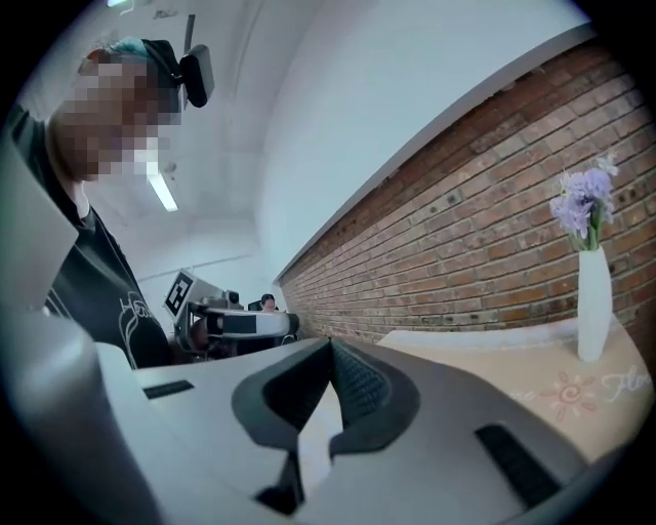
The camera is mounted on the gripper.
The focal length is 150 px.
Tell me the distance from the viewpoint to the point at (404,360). 2.8 inches.
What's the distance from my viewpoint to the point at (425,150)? 19.4 inches.
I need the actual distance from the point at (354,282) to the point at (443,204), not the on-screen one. 28.8 inches.
